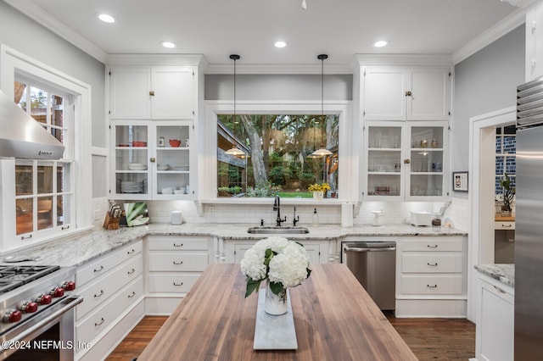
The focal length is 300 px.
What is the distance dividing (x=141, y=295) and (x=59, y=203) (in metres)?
1.27

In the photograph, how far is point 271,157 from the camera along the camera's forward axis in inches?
165

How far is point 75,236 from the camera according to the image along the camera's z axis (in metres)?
3.03

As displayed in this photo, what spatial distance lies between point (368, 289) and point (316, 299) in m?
1.94

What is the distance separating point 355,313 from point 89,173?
307 cm

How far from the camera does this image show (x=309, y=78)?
394cm

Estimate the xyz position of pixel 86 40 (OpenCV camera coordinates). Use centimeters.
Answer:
(-194, -147, 316)

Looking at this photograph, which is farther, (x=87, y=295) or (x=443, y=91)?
(x=443, y=91)

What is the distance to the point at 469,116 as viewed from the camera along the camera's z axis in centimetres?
333

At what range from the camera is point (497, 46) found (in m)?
2.94

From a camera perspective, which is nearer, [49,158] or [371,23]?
[49,158]

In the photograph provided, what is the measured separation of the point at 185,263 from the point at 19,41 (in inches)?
98.3

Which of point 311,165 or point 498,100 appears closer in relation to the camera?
point 498,100

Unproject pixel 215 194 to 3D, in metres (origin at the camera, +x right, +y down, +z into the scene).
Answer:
(-0.74, 0.19, 4.05)

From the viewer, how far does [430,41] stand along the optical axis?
3.20 m

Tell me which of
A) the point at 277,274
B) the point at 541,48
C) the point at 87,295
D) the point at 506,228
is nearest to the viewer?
the point at 277,274

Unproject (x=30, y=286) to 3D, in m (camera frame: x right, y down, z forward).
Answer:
(-1.37, 0.60, 1.72)

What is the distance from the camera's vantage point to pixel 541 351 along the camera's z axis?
164 centimetres

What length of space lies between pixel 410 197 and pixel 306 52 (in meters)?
2.12

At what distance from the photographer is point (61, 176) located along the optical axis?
305cm

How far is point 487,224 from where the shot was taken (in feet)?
10.4

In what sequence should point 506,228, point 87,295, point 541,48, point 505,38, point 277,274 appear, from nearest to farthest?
point 277,274 < point 541,48 < point 87,295 < point 505,38 < point 506,228

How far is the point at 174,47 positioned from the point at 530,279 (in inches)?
144
